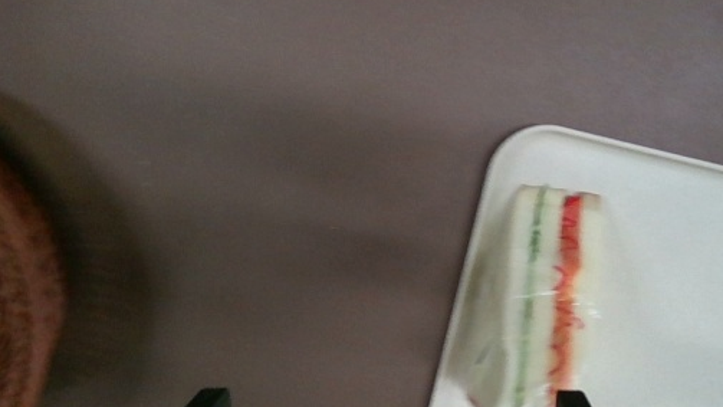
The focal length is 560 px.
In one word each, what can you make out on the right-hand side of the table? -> Tray, sandwich
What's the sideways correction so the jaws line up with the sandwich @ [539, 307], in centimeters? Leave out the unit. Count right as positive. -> 6.2
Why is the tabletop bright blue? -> The tabletop isn't blue; it's a dull greyish brown.
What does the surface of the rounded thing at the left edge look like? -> Reddish-brown with dark mottling
